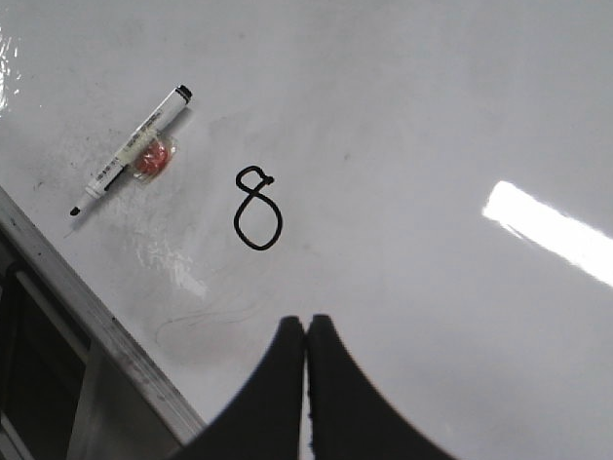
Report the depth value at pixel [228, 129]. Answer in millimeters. Along the camera's viewing axis, pixel [228, 129] is 404 mm out.
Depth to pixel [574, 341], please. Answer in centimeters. From the lens, pixel [574, 341] is about 28.4 cm away.
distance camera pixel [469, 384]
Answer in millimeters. The range from the camera to pixel [469, 384] is 290 mm.
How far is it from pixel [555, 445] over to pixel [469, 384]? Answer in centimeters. The actual distance between pixel [555, 445] and pixel [469, 384] is close to 5.3 cm.
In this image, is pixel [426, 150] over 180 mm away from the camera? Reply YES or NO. YES
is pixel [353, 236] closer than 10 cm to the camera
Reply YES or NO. NO
